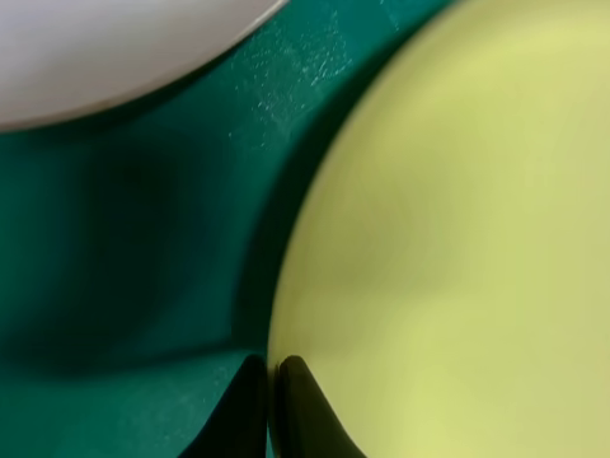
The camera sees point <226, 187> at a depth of 3.7 in.
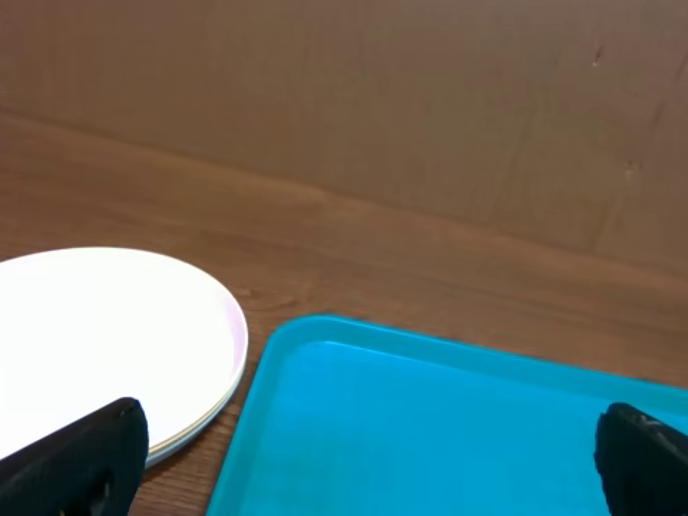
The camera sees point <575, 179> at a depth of 22.8 in.
